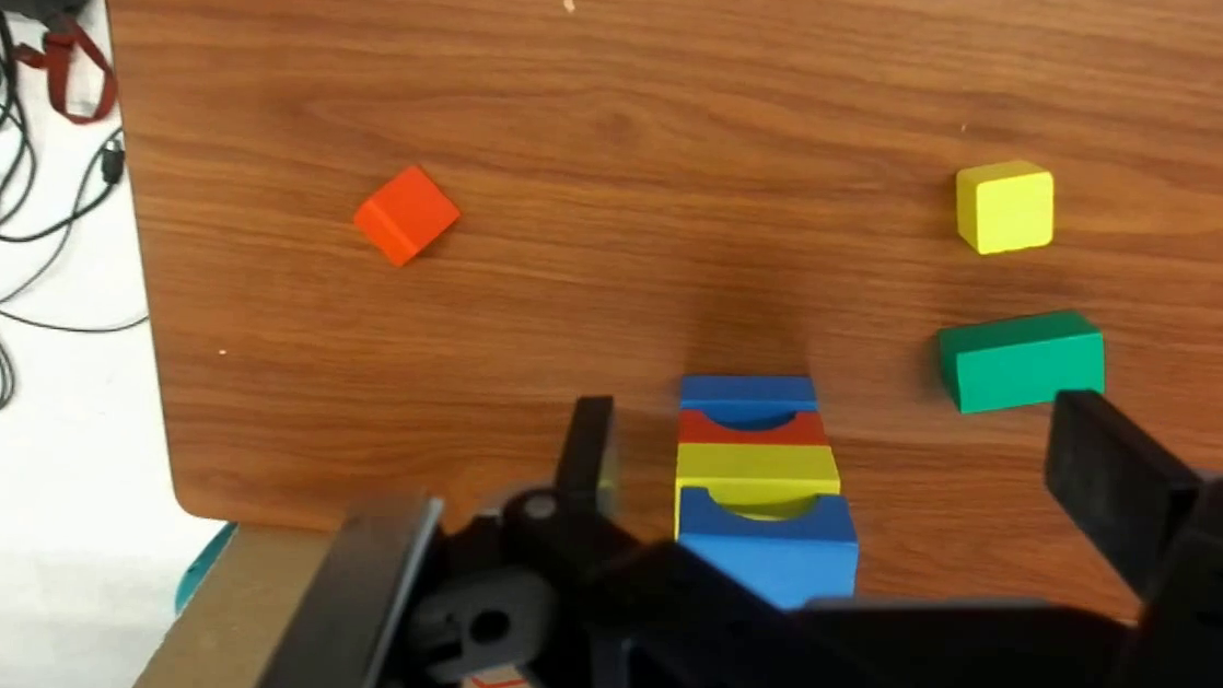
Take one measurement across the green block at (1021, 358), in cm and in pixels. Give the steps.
True size ≈ 3.8 cm
Edges: (1015, 319), (1029, 404)
Size in pixels = √((1029 - 1015)² + (404 - 319)²) = 86 px
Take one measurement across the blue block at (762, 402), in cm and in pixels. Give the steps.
True size ≈ 5.9 cm
Edges: (680, 401), (816, 403)
Size in pixels = √((816 - 680)² + (403 - 401)²) = 136 px
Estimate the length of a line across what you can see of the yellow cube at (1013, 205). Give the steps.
True size ≈ 3.6 cm
Edges: (957, 214), (1053, 199)
Size in pixels = √((1053 - 957)² + (214 - 199)²) = 97 px
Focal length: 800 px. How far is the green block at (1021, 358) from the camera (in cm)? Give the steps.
Depth = focal length · true size / size in pixels = 800 · 3.8 / 86 = 35.3 cm
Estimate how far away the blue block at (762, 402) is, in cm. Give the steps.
Depth = focal length · true size / size in pixels = 800 · 5.9 / 136 = 34.7 cm
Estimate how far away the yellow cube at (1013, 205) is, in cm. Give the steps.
Depth = focal length · true size / size in pixels = 800 · 3.6 / 97 = 29.7 cm
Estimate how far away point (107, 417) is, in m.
1.311
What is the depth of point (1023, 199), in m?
0.308
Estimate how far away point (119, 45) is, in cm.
33.2
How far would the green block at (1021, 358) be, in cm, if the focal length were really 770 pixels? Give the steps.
Depth = focal length · true size / size in pixels = 770 · 3.8 / 86 = 34.0 cm
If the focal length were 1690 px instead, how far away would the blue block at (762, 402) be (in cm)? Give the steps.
Depth = focal length · true size / size in pixels = 1690 · 5.9 / 136 = 73.3 cm
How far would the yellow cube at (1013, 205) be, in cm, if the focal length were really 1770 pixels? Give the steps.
Depth = focal length · true size / size in pixels = 1770 · 3.6 / 97 = 65.7 cm
